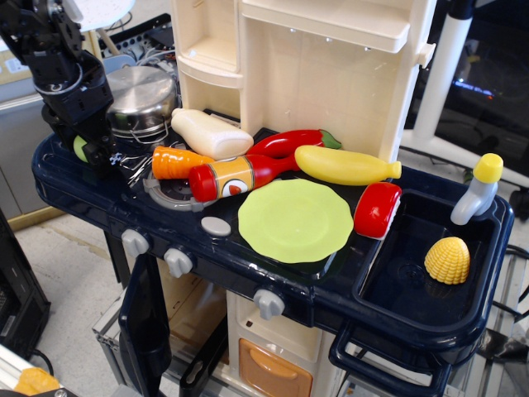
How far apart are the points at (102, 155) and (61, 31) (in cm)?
12.5
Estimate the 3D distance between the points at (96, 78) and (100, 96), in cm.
2.0
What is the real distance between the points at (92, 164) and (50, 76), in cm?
9.6
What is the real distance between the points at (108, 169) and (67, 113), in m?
0.079
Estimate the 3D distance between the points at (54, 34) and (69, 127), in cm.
12.1
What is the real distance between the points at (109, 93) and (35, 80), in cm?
6.4
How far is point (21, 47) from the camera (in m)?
0.392
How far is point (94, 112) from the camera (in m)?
0.453
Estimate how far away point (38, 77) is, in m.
0.402
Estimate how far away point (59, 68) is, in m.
0.396
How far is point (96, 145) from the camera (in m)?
0.451
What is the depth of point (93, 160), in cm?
45.8
